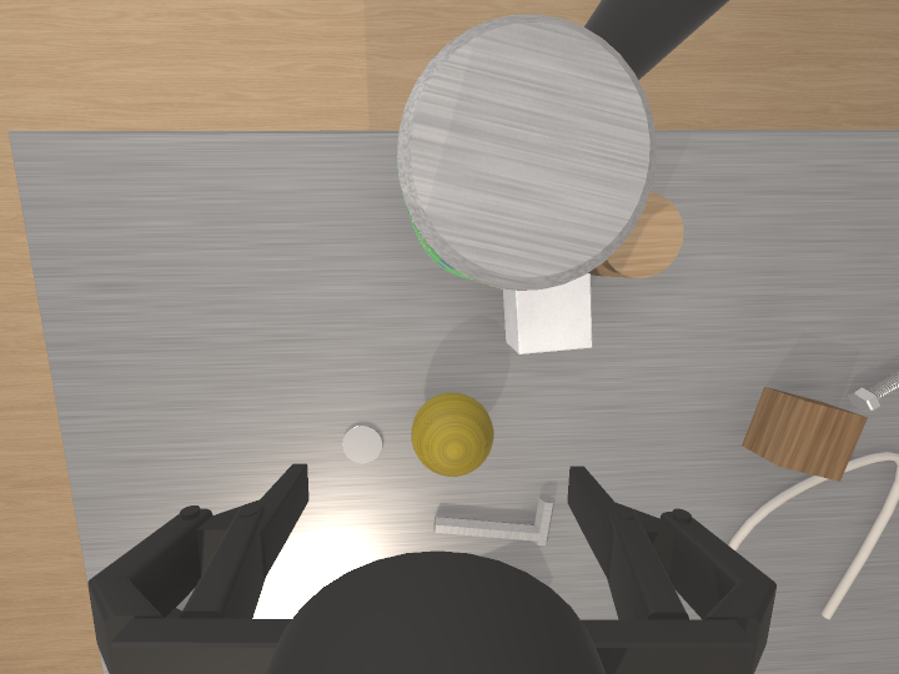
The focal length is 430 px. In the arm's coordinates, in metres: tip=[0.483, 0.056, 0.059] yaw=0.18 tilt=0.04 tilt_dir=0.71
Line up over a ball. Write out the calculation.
Ball: at (452, 434)
Going straight down, the gripper lands at: (435, 421)
Offset right in the image ≈ 0.008 m
Offset up in the image ≈ -0.005 m
Image right, in the arm's axes = (cos(yaw), sin(yaw)) = (cos(0.18), sin(0.18)) = (0.984, 0.179)
Image up, in the arm's axes = (-sin(yaw), cos(yaw)) = (-0.179, 0.984)
Move = offset right × image right + offset up × image up = 0.008 × (0.984, 0.179) + (-0.005) × (-0.179, 0.984) = (0.009, -0.003) m
Goal = tip + move = (0.483, 0.056) + (0.009, -0.003) = (0.492, 0.053) m
Length of the move = √(0.009² + (-0.003)²) = 0.009 m
Lined up before moving (within 0.02 m)? 0.009 < 0.02, so yes
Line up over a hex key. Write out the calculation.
Hex key: at (502, 528)
Going straight down, the gripper lands at: (435, 421)
Offset right in the image ≈ 0.041 m
Offset up in the image ≈ -0.077 m
Image right, in the arm's axes = (cos(yaw), sin(yaw)) = (cos(0.18), sin(0.18)) = (0.984, 0.179)
Image up, in the arm's axes = (-sin(yaw), cos(yaw)) = (-0.179, 0.984)
Move = offset right × image right + offset up × image up = 0.041 × (0.984, 0.179) + (-0.077) × (-0.179, 0.984) = (0.054, -0.068) m
Goal = tip + move = (0.483, 0.056) + (0.054, -0.068) = (0.537, -0.012) m
Length of the move = √(0.054² + (-0.068)²) = 0.087 m
Lined up before moving (within 0.02 m)? 0.087 ≥ 0.02, so no
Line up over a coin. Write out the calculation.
Coin: at (362, 443)
Going straight down, the gripper lands at: (435, 421)
Offset right in the image ≈ -0.040 m
Offset up in the image ≈ -0.026 m
Image right, in the arm's axes = (cos(yaw), sin(yaw)) = (cos(0.18), sin(0.18)) = (0.984, 0.179)
Image up, in the arm's axes = (-sin(yaw), cos(yaw)) = (-0.179, 0.984)
Move = offset right × image right + offset up × image up = -0.040 × (0.984, 0.179) + (-0.026) × (-0.179, 0.984) = (-0.035, -0.033) m
Goal = tip + move = (0.483, 0.056) + (-0.035, -0.033) = (0.448, 0.023) m
Length of the move = √((-0.035)² + (-0.033)²) = 0.048 m
Lined up before moving (within 0.02 m)? 0.048 ≥ 0.02, so no
